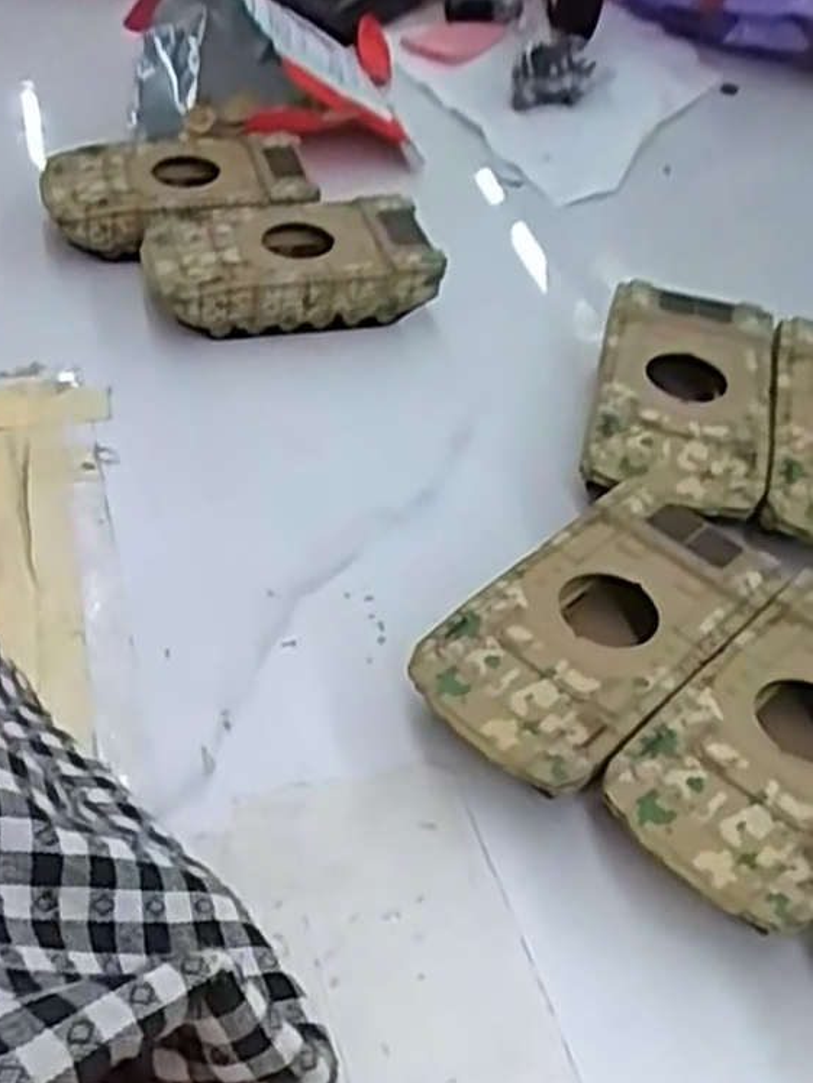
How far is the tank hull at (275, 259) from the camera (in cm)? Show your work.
Opposite edges: (145, 280), (443, 252)
Physical size ≈ 10.4 cm
Size in pixels = sqrt((443 - 145)^2 + (280 - 252)^2) = 299 px
Focal length ≈ 1120 px
Distance from the camera = focal length * physical size / size in pixels = 1120 * 10.4 / 299 = 39.0 cm
